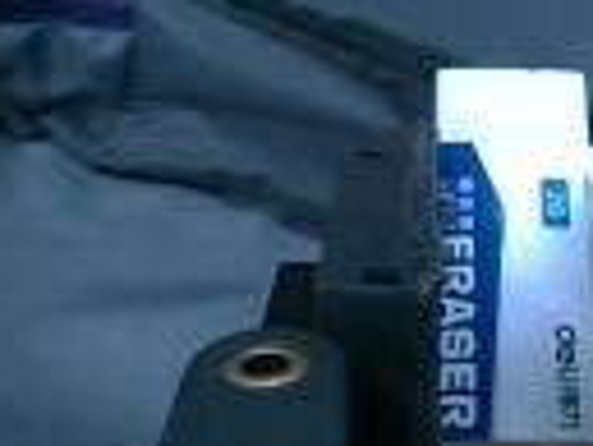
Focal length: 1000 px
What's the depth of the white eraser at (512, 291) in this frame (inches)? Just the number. 3.6
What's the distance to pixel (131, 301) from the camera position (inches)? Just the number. 8.2
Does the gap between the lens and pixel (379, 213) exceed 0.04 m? yes
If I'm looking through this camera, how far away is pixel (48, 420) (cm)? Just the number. 19.1
